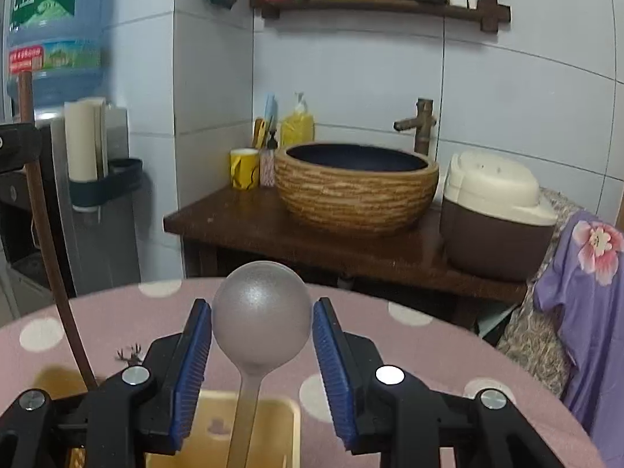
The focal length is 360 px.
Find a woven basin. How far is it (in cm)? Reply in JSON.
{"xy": [359, 185], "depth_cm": 64.0}
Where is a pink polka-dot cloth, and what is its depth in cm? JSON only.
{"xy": [437, 325], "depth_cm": 44.1}
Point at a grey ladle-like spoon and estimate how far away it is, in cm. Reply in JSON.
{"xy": [262, 320], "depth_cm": 12.2}
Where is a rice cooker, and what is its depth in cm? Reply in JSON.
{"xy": [497, 214], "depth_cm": 48.3}
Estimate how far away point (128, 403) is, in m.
0.065
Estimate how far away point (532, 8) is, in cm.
65.9
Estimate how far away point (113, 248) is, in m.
0.906
